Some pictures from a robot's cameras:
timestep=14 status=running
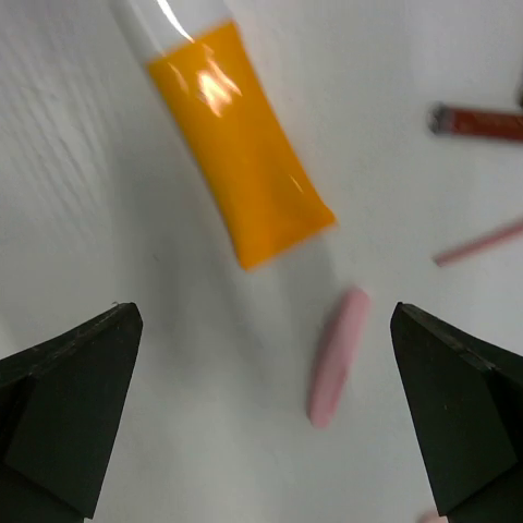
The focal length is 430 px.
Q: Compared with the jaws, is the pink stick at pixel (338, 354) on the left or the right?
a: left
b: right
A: b
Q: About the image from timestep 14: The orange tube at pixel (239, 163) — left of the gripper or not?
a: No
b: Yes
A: b
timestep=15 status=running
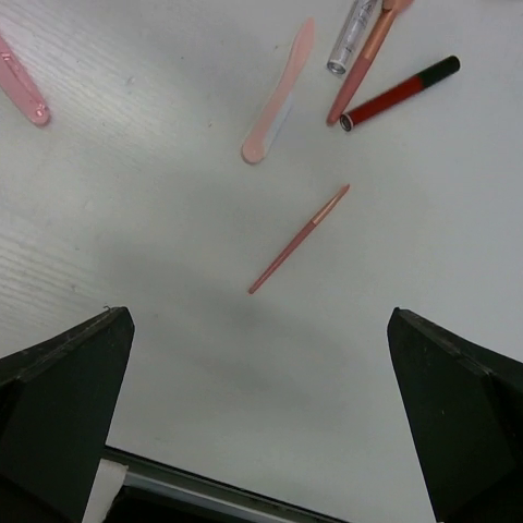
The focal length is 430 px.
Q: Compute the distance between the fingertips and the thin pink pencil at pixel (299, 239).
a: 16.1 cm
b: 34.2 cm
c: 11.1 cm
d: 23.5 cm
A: a
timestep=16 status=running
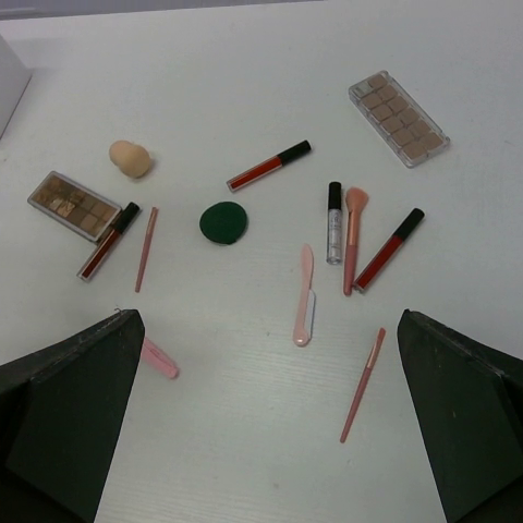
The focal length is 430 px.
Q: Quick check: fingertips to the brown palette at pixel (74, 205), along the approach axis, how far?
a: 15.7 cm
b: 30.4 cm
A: b
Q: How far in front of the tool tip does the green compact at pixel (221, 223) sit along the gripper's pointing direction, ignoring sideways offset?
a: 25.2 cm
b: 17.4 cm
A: a
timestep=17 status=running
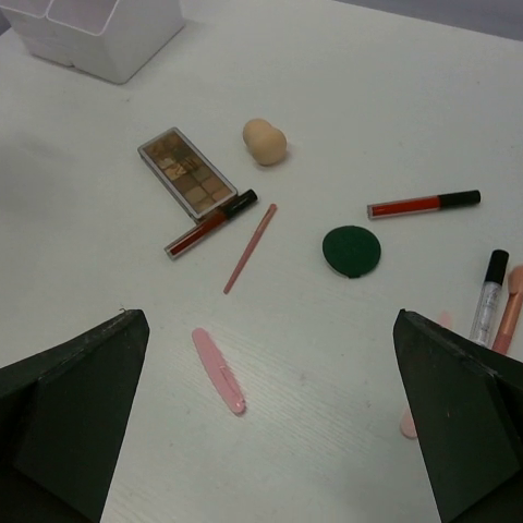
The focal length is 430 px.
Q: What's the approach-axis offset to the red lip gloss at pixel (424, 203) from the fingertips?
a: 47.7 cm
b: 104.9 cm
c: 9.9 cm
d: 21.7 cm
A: d
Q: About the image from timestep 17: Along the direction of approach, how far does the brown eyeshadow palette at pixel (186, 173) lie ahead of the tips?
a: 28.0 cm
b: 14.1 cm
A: a
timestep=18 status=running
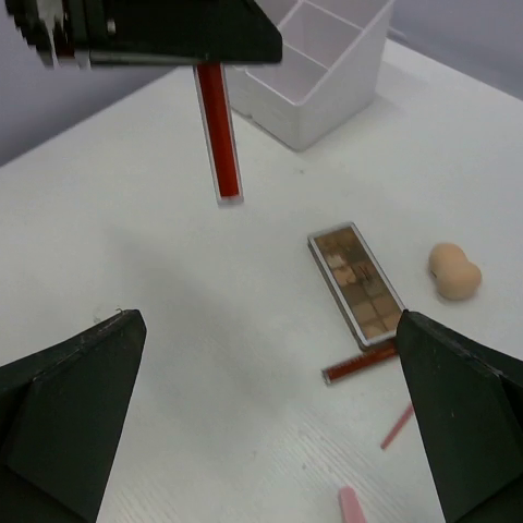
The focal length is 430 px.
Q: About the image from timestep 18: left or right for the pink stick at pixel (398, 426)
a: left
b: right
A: b
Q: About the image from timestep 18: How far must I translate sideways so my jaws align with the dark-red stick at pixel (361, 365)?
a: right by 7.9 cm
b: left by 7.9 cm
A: a
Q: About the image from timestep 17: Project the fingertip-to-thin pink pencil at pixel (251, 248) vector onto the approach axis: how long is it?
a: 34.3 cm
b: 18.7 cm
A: b
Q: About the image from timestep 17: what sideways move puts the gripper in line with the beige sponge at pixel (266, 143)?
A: Left by 0.3 cm
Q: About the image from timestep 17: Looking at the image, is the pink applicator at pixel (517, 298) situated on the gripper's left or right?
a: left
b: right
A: b
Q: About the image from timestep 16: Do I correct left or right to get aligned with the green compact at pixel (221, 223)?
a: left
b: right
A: a
